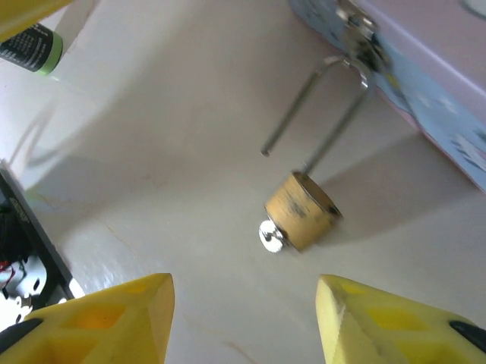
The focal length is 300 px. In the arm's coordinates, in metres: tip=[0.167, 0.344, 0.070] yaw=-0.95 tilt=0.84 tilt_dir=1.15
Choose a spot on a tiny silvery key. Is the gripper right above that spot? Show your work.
Tiny silvery key: pixel (269, 236)
Spot straight below the gripper: (305, 276)
Error right in the image ~ -0.018 m
Error up in the image ~ 0.020 m
Image right, in the arm's axes = (cos(yaw), sin(yaw)) = (cos(-0.95), sin(-0.95)) = (0.582, -0.813)
Image up, in the arm's axes = (-sin(yaw), cos(yaw)) = (0.813, 0.582)
Move = error right * image right + error up * image up = -0.018 * (0.582, -0.813) + 0.020 * (0.813, 0.582) = (0.006, 0.026) m
Goal = tip + move = (0.167, 0.344) + (0.006, 0.026) = (0.173, 0.370) m
Length of the move = sqrt(0.006**2 + 0.026**2) = 0.027 m
Lined up (within 0.02 m)? 0.027 >= 0.02, so no
